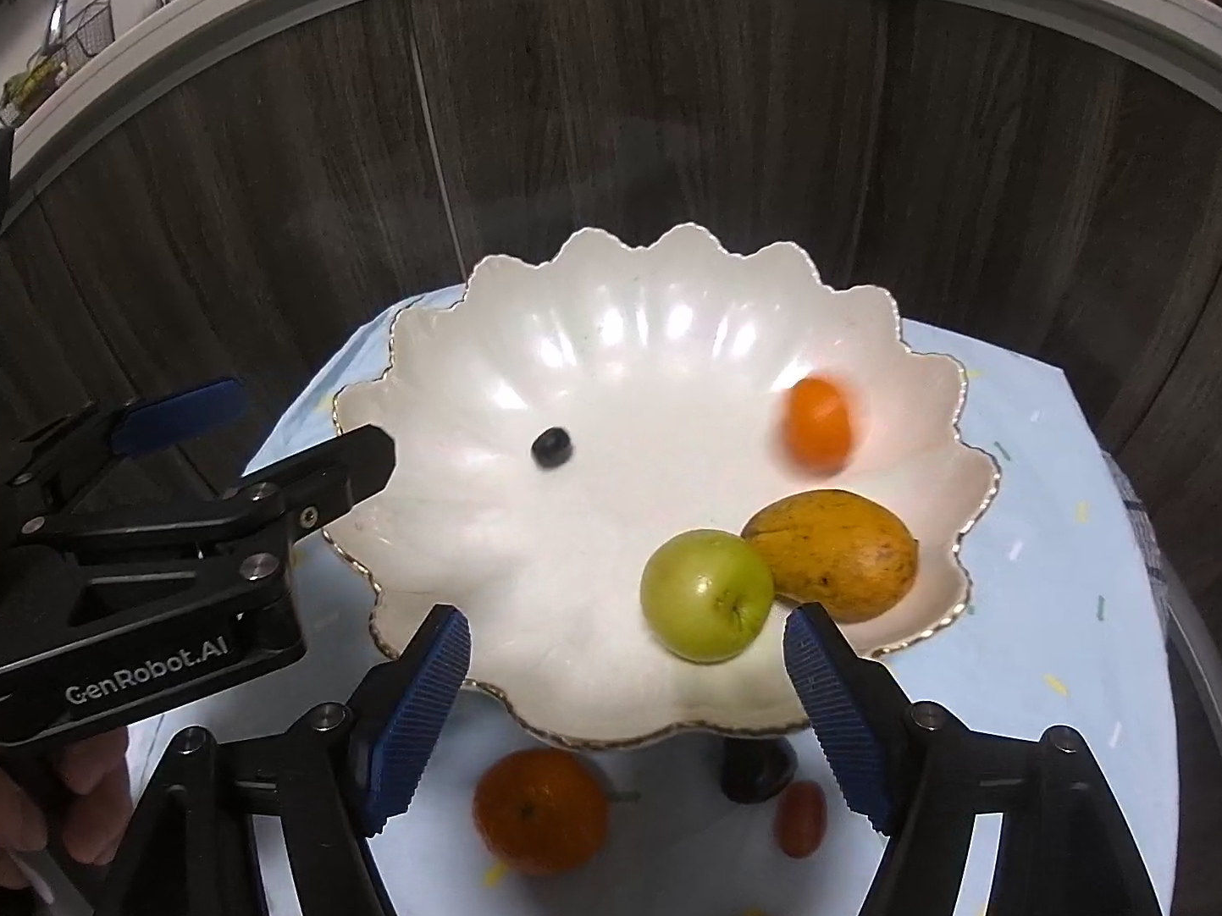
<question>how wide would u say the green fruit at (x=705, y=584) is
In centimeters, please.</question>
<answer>4.5</answer>
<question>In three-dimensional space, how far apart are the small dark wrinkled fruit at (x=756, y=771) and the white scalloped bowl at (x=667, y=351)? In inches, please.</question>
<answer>8.9</answer>
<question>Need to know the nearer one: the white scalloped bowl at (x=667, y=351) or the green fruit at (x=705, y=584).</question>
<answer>green fruit</answer>
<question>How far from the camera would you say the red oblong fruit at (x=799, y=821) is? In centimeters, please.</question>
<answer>14.3</answer>
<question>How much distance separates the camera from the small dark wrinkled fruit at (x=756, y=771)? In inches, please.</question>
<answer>5.9</answer>
